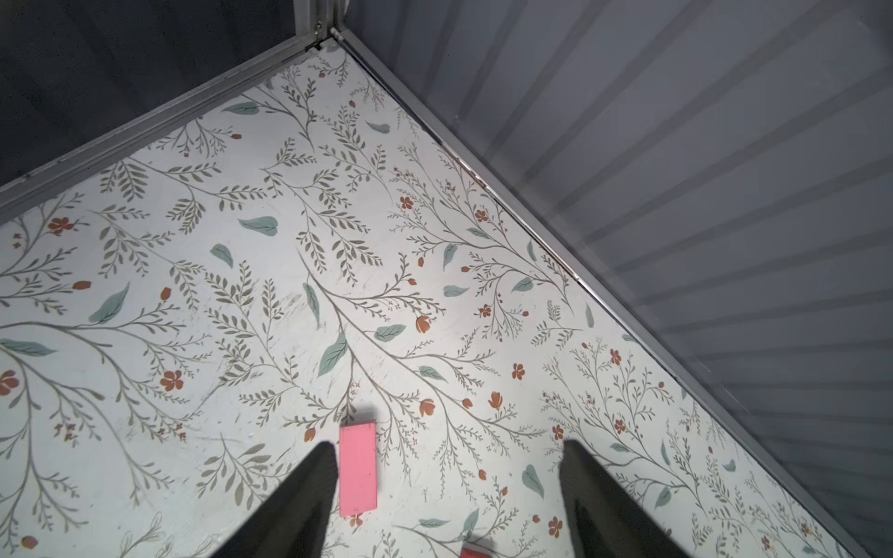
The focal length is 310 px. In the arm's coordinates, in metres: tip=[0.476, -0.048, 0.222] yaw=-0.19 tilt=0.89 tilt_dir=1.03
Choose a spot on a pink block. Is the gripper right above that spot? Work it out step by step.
Pink block: pixel (357, 468)
Spot straight below the gripper: (356, 419)
Gap right in the picture ≈ 0.002 m
Gap up in the picture ≈ -0.033 m
Picture right, in the arm's axes = (cos(yaw), sin(yaw)) = (cos(-0.19), sin(-0.19)) = (0.982, -0.189)
Picture up, in the arm's axes = (-sin(yaw), cos(yaw)) = (0.189, 0.982)
Move = gap right × picture right + gap up × picture up = 0.002 × (0.982, -0.189) + (-0.033) × (0.189, 0.982) = (-0.004, -0.033) m
Goal = tip + move = (0.476, -0.048) + (-0.004, -0.033) = (0.472, -0.081) m
Length of the move = √((-0.004)² + (-0.033)²) = 0.033 m
Lined up (within 0.02 m)? 0.033 ≥ 0.02, so no
